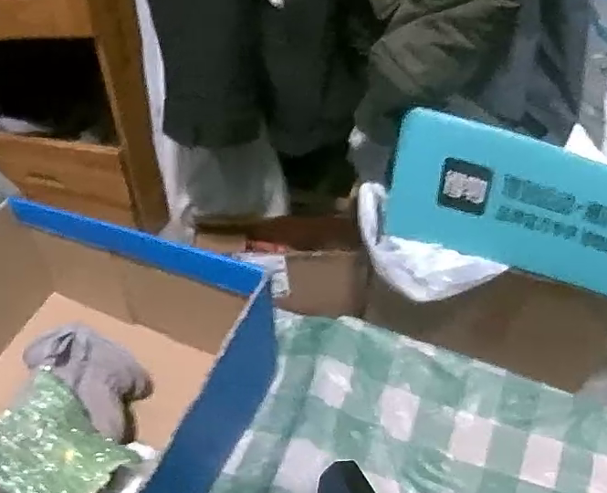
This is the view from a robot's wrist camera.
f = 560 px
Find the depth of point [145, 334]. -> ~17.0 inches
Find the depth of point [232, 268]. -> ~13.2 inches
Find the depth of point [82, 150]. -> ~35.4 inches
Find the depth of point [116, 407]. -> ~13.2 inches
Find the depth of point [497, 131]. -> ~20.7 inches
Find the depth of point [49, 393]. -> ~12.1 inches
